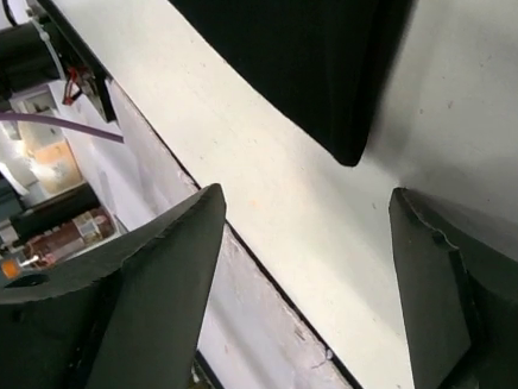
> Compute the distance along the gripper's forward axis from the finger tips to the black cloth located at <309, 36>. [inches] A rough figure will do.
1 inch
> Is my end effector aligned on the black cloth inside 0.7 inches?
no
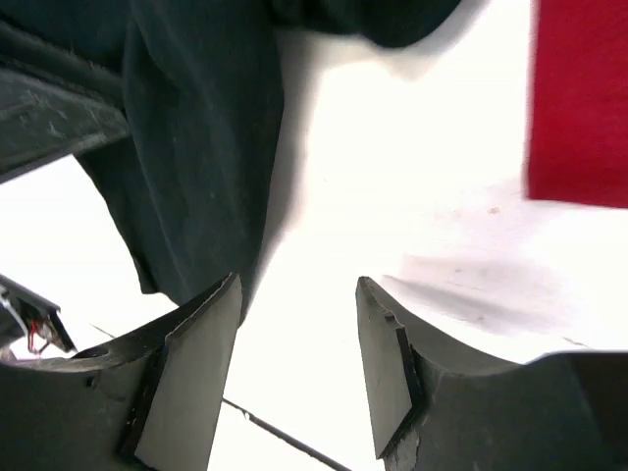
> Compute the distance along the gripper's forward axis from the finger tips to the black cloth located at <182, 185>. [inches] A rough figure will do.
2 inches
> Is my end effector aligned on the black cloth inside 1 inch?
no
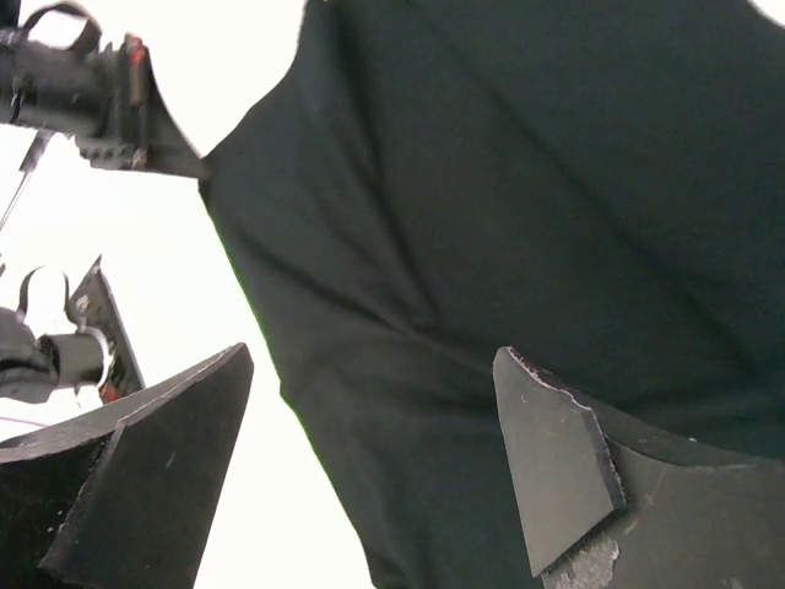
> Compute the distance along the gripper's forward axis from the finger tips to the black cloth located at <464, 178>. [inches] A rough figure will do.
7 inches
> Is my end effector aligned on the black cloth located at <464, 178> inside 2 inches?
no
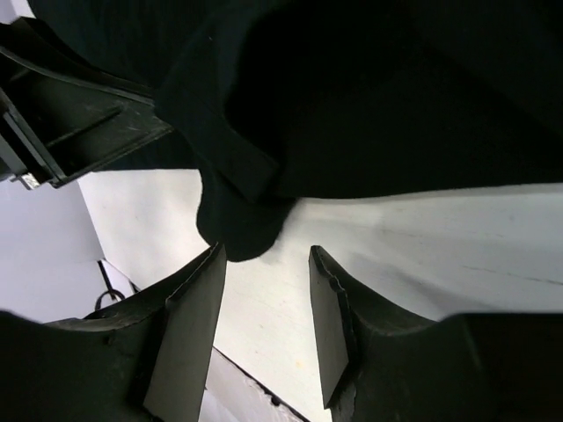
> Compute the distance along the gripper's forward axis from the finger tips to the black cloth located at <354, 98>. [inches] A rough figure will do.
1 inch
